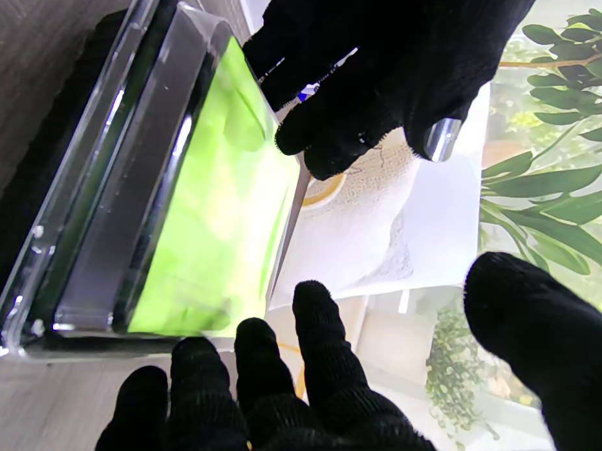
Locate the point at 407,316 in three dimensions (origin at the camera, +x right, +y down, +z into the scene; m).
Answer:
(0.102, 0.088, 0.356)

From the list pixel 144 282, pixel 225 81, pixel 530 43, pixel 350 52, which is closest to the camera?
pixel 144 282

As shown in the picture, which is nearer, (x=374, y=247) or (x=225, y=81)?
(x=225, y=81)

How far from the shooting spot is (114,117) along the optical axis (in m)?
0.12

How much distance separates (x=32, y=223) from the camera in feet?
0.35

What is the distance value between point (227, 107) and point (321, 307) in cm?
10.2

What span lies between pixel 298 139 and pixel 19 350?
145mm

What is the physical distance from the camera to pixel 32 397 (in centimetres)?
15.4

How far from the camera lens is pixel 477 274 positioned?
0.08 meters

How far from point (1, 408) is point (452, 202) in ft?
1.29

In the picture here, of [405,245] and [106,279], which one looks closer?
[106,279]

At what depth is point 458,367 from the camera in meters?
0.32

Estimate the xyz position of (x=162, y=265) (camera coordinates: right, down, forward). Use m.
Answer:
(-0.055, 0.016, 0.137)

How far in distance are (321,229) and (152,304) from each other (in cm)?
30.9

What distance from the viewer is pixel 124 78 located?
0.12 meters

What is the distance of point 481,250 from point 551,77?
9.27 inches

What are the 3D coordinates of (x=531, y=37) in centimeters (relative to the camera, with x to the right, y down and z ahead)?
(28.5, -23.5, 46.2)

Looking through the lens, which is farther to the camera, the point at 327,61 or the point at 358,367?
the point at 327,61

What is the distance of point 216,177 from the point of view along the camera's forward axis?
165mm

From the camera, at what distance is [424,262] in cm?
36.9

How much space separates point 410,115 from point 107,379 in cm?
21.3

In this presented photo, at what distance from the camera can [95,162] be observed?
0.375 feet

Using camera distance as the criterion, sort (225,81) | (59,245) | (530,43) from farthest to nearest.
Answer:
(530,43) → (225,81) → (59,245)
